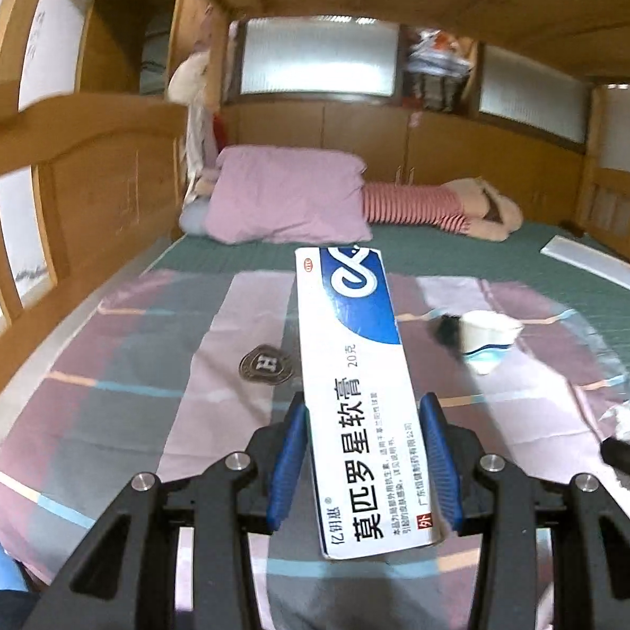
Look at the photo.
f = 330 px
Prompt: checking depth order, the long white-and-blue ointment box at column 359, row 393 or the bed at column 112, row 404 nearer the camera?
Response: I'd say the long white-and-blue ointment box.

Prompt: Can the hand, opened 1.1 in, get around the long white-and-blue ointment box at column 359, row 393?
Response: No.

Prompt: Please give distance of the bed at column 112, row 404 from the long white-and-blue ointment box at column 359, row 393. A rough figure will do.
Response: About 40 cm.

